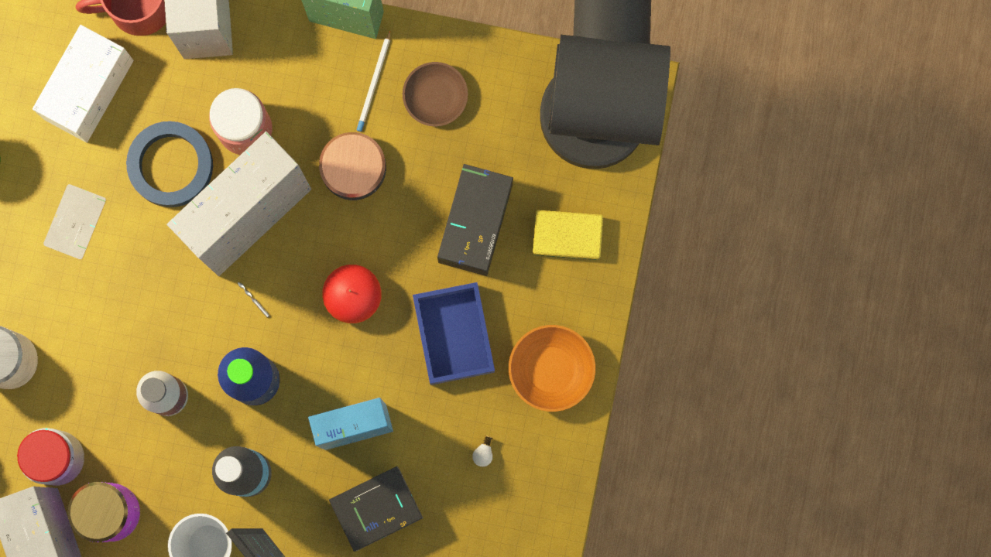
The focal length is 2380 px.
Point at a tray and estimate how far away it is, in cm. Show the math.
Pixel: (454, 333)
Opposite edges: (444, 289), (462, 378)
Span in pixels = √((462 − 444)² + (378 − 289)²) = 91 px
Actual span ≈ 11.7 cm
Distance from the camera = focal length × actual span / span in pixels = 2380 × 11.7 / 91 = 306.0 cm
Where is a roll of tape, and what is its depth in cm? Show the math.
Pixel: (152, 137)
Opposite edges: (139, 193), (199, 133)
Span in pixels = √((199 − 139)² + (193 − 133)²) = 85 px
Actual span ≈ 10.8 cm
Distance from the camera = focal length × actual span / span in pixels = 2380 × 10.8 / 85 = 302.4 cm
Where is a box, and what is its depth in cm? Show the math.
Pixel: (241, 204)
Opposite edges: (192, 250), (291, 158)
Span in pixels = √((291 − 192)² + (250 − 158)²) = 135 px
Actual span ≈ 16.3 cm
Distance from the camera = focal length × actual span / span in pixels = 2380 × 16.3 / 135 = 287.4 cm
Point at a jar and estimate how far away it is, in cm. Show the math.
Pixel: (50, 456)
Opposite edges: (18, 452), (83, 461)
Span in pixels = √((83 − 18)² + (461 − 452)²) = 66 px
Actual span ≈ 8.6 cm
Distance from the camera = focal length × actual span / span in pixels = 2380 × 8.6 / 66 = 310.1 cm
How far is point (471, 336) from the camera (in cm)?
305.6
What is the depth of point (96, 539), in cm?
292.3
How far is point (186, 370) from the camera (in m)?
3.054
